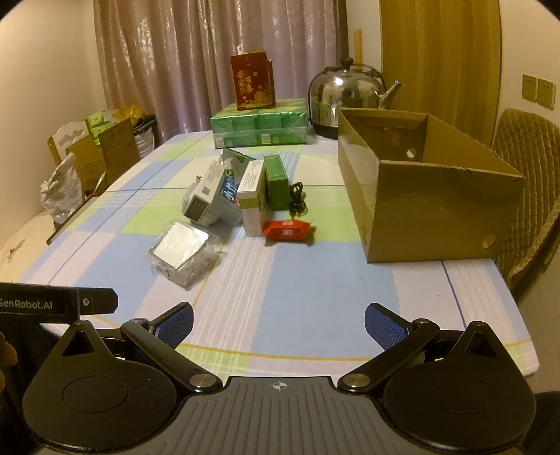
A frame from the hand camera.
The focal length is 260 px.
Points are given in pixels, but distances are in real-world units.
Operator: How far from the spot at (242,278) is the spot at (267,109)?
Robot: ~21.9 in
Operator: Tell me the distance between the camera and the spot at (147,193).
Robot: ~21.0 in
Operator: Tell me how far into the scene the spot at (372,239) sits, measured from the camera.
Robot: ~11.3 in
Operator: I'd like the distance from the camera to the spot at (242,278).
Robot: ~12.1 in
Operator: The spot at (333,262) is how far from the camera?
Robot: ~12.5 in
